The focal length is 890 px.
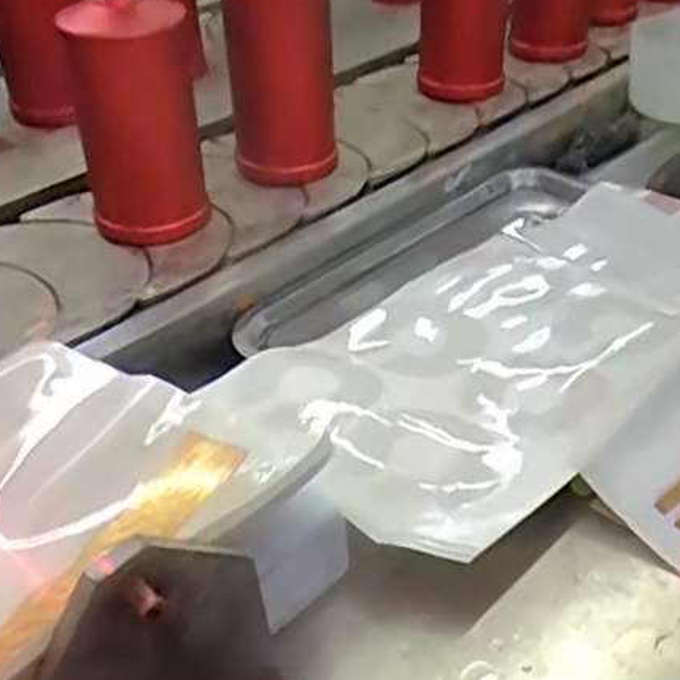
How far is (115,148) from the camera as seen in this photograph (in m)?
0.67

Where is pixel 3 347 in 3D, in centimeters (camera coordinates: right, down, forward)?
(-21.9, 0.5, 59.4)

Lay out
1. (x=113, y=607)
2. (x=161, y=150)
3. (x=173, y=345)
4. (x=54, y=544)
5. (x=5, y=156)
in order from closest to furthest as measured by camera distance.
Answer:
(x=113, y=607), (x=54, y=544), (x=173, y=345), (x=161, y=150), (x=5, y=156)

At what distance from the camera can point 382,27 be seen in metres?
1.17

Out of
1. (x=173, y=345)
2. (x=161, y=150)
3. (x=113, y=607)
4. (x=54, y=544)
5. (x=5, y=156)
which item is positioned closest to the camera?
(x=113, y=607)

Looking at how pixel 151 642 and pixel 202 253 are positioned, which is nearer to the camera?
pixel 151 642

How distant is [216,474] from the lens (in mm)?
438

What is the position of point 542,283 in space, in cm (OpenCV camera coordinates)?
(14.3, -4.0, 61.8)

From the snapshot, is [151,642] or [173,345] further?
[173,345]

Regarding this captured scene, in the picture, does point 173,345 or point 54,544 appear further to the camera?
point 173,345

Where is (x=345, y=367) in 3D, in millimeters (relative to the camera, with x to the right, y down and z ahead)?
(4, 18, 569)

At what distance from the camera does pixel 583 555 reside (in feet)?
1.49

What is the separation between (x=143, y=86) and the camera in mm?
646

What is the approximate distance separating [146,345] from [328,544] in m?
0.22

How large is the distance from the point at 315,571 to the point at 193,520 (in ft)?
0.23

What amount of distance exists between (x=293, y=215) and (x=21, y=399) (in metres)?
0.28

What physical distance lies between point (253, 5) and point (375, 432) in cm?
36.4

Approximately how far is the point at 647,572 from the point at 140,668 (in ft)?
0.83

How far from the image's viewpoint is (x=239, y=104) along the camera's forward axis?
2.476 feet

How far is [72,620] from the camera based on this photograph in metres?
0.31

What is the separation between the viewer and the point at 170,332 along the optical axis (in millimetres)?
605

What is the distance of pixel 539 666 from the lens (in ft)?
1.32

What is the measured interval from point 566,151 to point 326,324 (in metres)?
0.35
